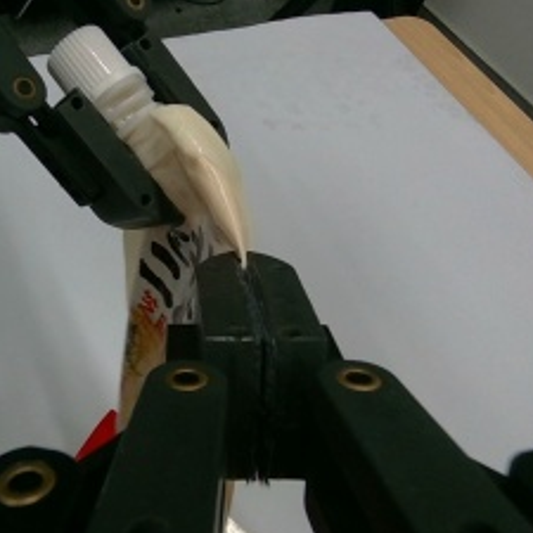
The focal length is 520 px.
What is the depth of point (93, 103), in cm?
12.1
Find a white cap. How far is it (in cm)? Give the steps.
Position in the image: (86, 65)
Endpoints: (64, 39), (108, 88)
Size in pixels = √((108 - 64)² + (88 - 39)²) = 66 px
Real size ≈ 1.6 cm
Depth = focal length × real size / size in pixels = 520 × 1.6 / 66 = 12.6 cm
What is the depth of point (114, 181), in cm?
11.5
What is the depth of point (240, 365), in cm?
7.9
